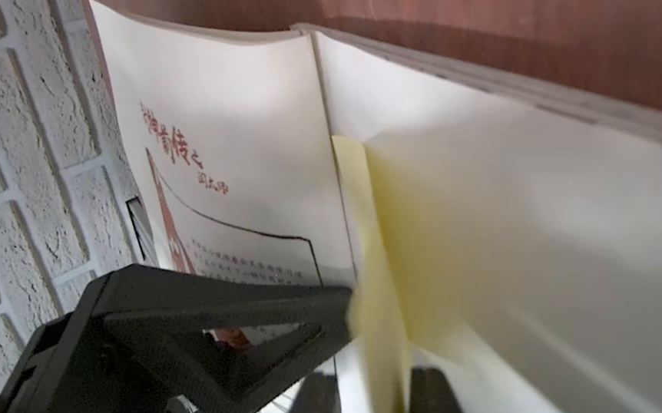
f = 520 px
Of the spot at [81, 319] and the spot at [564, 130], the one farther from the camera is the spot at [81, 319].
The spot at [556, 82] has a depth from the camera of eight centimetres.
Seen from the camera, the spot at [660, 97] lies at a depth of seven centimetres.
The camera's distance to the spot at [170, 130] comes out to eighteen centimetres.
